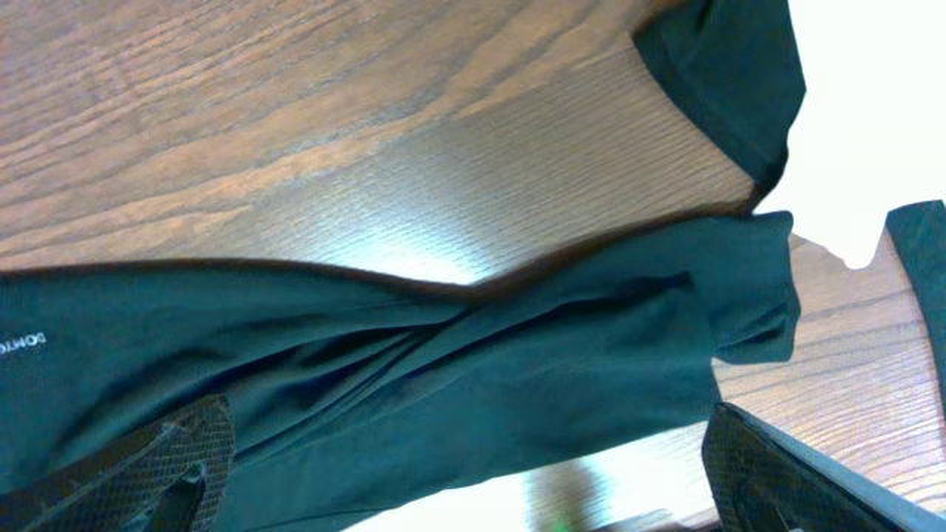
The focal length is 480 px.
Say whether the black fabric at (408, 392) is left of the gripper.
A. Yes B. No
A
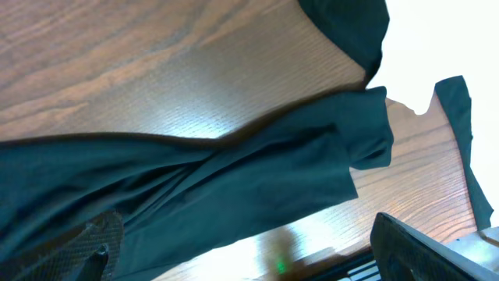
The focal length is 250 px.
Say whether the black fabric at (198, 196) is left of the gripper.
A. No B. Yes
B
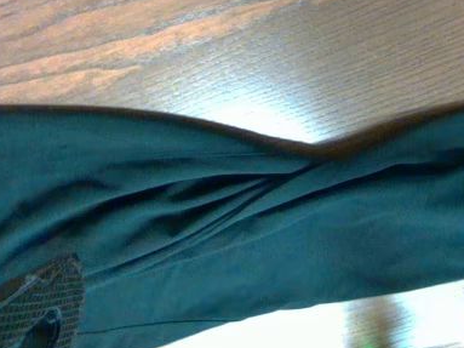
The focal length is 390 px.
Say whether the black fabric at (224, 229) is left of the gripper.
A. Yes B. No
A
